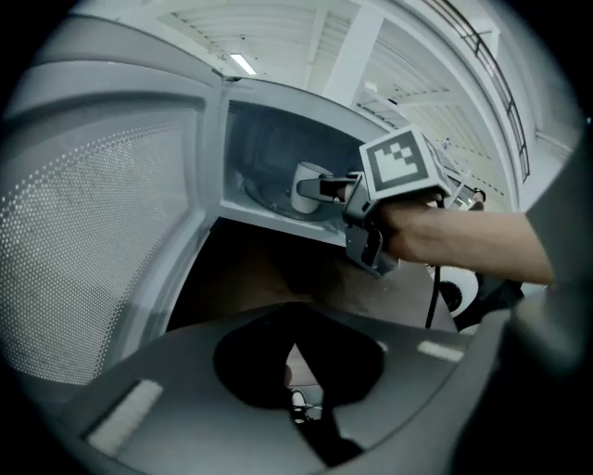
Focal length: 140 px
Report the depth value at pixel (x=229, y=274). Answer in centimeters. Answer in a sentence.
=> Pixel (x=229, y=274) is at a depth of 19.7cm.
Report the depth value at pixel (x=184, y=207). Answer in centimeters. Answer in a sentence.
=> Pixel (x=184, y=207) is at a depth of 15.5cm.
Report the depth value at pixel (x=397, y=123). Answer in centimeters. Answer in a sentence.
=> Pixel (x=397, y=123) is at a depth of 114.4cm.
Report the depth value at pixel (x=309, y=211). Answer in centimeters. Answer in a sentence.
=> Pixel (x=309, y=211) is at a depth of 30.7cm.
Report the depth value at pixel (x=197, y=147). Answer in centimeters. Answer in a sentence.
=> Pixel (x=197, y=147) is at a depth of 13.4cm.
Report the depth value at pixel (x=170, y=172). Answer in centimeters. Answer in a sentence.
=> Pixel (x=170, y=172) is at a depth of 11.0cm.
